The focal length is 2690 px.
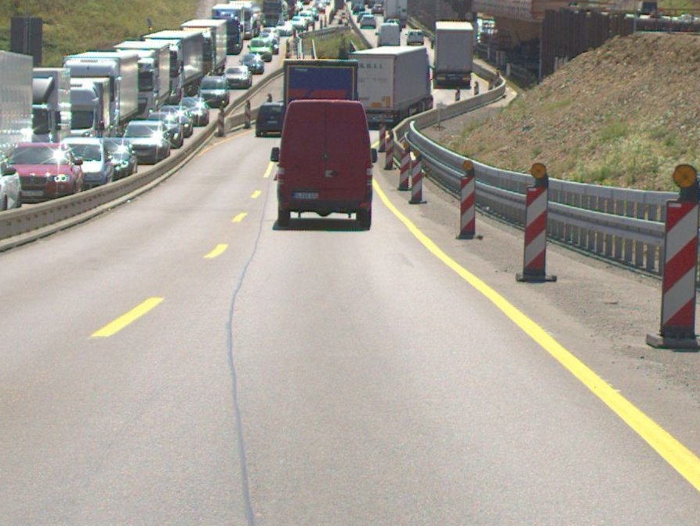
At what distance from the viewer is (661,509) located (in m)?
11.9

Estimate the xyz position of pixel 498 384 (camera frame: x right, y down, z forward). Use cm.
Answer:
(102, 83, 1864)

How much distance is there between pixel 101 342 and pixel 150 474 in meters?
8.90

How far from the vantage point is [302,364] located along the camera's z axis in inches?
798

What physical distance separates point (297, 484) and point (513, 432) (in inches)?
113

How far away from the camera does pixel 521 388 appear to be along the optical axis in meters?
18.5

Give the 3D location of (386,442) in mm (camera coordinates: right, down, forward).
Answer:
(199, 967, 14625)

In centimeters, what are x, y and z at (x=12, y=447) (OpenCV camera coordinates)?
(-178, 96, 1421)

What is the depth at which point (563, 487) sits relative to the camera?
42.0 feet

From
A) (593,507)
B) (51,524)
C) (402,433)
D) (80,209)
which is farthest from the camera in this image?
(80,209)

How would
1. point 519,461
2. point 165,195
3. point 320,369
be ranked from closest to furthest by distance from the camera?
point 519,461, point 320,369, point 165,195

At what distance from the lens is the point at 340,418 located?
15910 millimetres

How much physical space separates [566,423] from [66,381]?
413cm

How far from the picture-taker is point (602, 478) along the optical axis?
524 inches

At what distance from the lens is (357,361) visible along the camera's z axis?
20.6m

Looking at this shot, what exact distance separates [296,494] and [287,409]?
4090 millimetres

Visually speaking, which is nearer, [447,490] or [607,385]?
[447,490]

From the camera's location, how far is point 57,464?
13.5 metres

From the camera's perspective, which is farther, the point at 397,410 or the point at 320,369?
the point at 320,369

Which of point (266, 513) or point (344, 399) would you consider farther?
point (344, 399)

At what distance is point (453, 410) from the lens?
1666 centimetres

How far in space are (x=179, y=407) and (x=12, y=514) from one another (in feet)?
17.2

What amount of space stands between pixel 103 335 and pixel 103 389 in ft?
18.1
